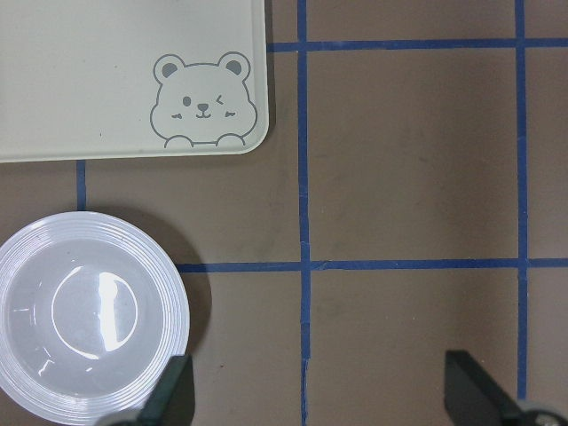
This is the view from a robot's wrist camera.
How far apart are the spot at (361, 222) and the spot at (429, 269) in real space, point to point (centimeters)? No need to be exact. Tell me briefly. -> As the crow flies, the spot at (361, 222) to the spot at (429, 269) is 9cm.
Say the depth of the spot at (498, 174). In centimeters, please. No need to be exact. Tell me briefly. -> The z-distance from the camera to the spot at (498, 174) is 45cm.
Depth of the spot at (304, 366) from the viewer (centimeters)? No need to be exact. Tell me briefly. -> The z-distance from the camera to the spot at (304, 366) is 45cm.
